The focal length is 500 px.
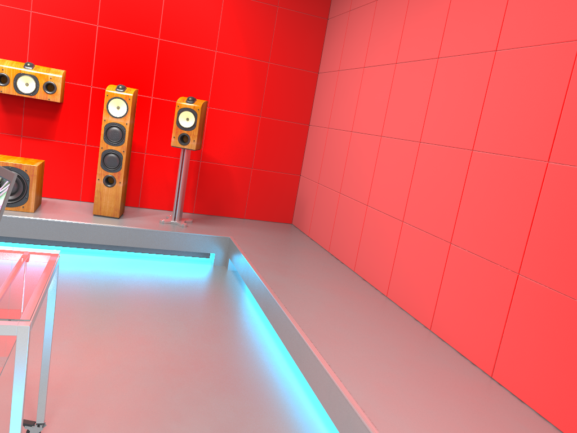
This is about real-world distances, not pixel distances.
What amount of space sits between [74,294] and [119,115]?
151 cm

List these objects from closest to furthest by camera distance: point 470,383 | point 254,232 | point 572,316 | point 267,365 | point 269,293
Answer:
point 572,316
point 470,383
point 267,365
point 269,293
point 254,232

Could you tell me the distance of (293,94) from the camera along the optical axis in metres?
4.78

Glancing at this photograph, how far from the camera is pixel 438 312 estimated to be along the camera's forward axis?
2.71m

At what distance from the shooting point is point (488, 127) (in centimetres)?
248

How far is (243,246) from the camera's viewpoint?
385 centimetres

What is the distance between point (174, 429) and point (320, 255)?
225 cm

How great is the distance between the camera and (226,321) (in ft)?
9.92

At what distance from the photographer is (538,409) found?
6.65 ft

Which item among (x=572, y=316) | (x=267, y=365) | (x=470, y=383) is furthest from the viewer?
(x=267, y=365)

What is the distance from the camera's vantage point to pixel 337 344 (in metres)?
2.36

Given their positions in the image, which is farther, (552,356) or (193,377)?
(193,377)

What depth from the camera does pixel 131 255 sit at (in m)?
3.98

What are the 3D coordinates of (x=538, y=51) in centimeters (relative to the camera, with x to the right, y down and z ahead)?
(112, -73, 223)

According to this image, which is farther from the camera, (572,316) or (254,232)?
(254,232)

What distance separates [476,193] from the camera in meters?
2.52

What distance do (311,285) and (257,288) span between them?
1.14ft

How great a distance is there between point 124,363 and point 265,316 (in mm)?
1064

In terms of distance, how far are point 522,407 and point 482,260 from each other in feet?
2.24

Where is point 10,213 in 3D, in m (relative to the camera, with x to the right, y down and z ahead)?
(-2.02, -0.02, 3.64)

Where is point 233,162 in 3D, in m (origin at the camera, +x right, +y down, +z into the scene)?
(-0.52, -0.52, 4.75)

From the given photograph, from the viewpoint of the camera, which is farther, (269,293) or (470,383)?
(269,293)

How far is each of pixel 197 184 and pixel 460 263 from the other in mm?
2801
